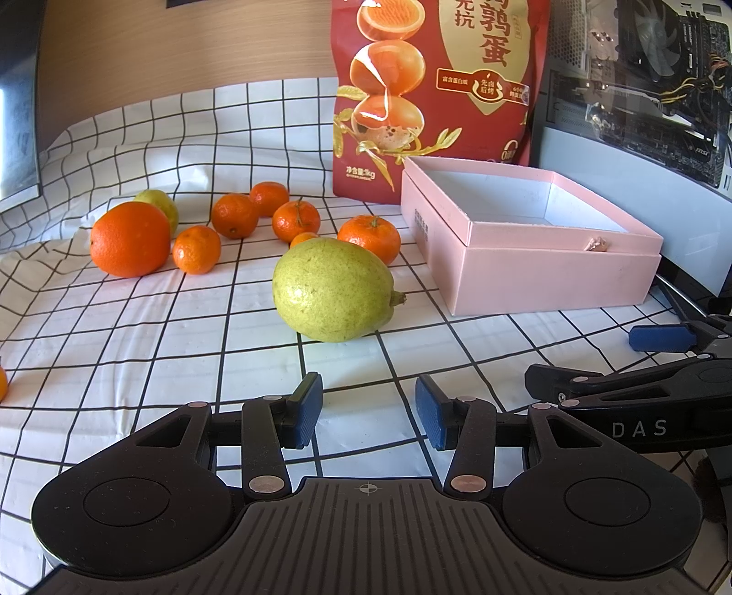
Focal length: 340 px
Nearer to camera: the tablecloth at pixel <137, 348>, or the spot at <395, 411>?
the spot at <395, 411>
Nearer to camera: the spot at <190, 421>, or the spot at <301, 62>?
the spot at <190, 421>
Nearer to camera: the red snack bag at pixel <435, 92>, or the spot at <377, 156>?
the red snack bag at pixel <435, 92>
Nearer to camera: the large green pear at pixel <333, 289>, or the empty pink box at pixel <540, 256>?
the large green pear
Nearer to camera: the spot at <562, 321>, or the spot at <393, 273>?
the spot at <562, 321>
